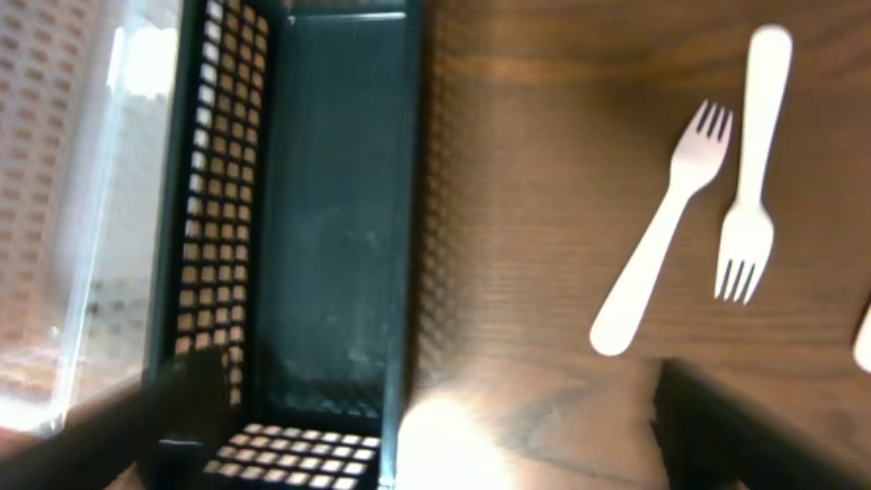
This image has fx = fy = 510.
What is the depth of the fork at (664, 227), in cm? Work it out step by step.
True span ≈ 15.9 cm
Opposite edges: (606, 353), (721, 107)
Span in pixels = sqrt((721 - 606)^2 + (353 - 107)^2) = 272 px
Depth = focal length * true span / span in pixels = 510 * 15.9 / 272 = 29.8 cm
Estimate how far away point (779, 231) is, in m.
0.286
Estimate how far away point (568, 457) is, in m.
0.292
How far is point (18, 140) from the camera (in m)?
0.334
